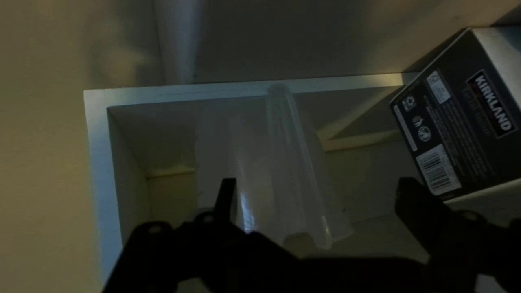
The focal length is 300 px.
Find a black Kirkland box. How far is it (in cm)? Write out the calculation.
Pixel: (460, 109)
Edges: (455, 38), (455, 197)
Size in pixels = 197 - 38 = 159 px
True size ≈ 12.8 cm
Distance from the camera = focal length × true size / size in pixels = 300 × 12.8 / 159 = 24.2 cm
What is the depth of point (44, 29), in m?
0.57
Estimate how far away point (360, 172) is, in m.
0.68
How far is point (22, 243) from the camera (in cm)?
50.0
